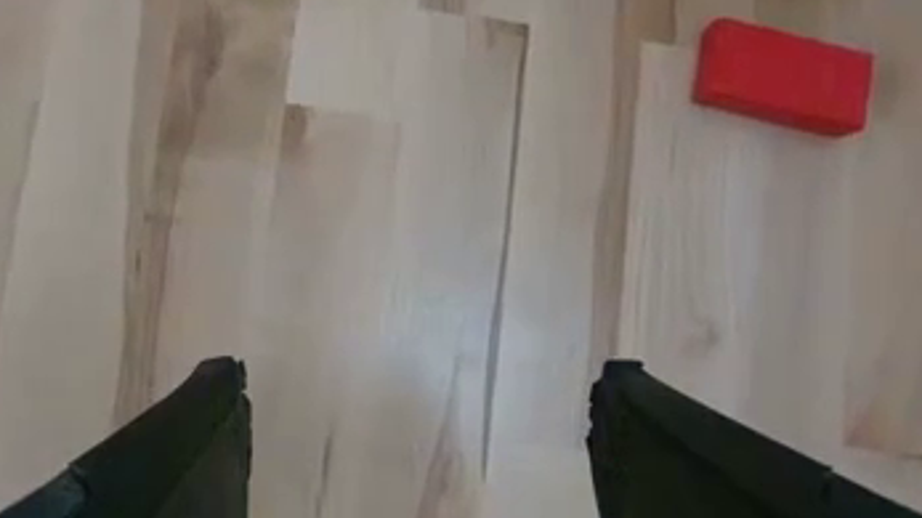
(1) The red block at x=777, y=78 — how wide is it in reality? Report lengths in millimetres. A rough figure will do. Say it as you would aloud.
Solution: thirty-two millimetres
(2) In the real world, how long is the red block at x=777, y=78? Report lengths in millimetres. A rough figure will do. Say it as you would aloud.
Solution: sixty-three millimetres
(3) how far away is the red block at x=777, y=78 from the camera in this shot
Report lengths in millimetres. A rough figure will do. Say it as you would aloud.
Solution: three hundred sixteen millimetres
